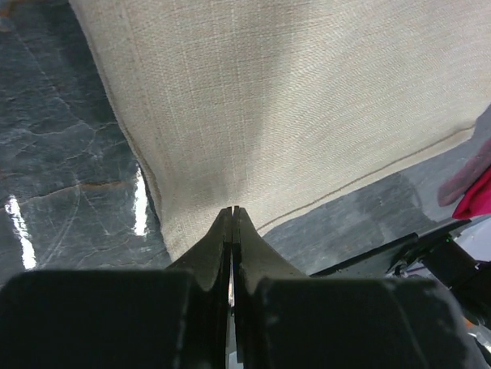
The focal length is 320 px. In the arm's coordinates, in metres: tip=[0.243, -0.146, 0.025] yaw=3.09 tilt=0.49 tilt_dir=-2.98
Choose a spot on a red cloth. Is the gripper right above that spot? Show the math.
Red cloth: at (476, 203)
Spot straight below the gripper: (216, 189)
Error right in the image ≈ 0.368 m
Error up in the image ≈ -0.207 m
Image right, in the arm's axes = (cos(yaw), sin(yaw)) = (cos(3.09), sin(3.09)) = (-0.999, 0.052)
Image up, in the arm's axes = (-sin(yaw), cos(yaw)) = (-0.052, -0.999)
Move = error right * image right + error up * image up = 0.368 * (-0.999, 0.052) + (-0.207) * (-0.052, -0.999) = (-0.357, 0.226) m
Target = tip + move = (0.243, -0.146) + (-0.357, 0.226) = (-0.114, 0.080) m
Distance to move = sqrt((-0.357)^2 + 0.226^2) = 0.423 m
Lined up (within 0.02 m)? 0.423 >= 0.02, so no
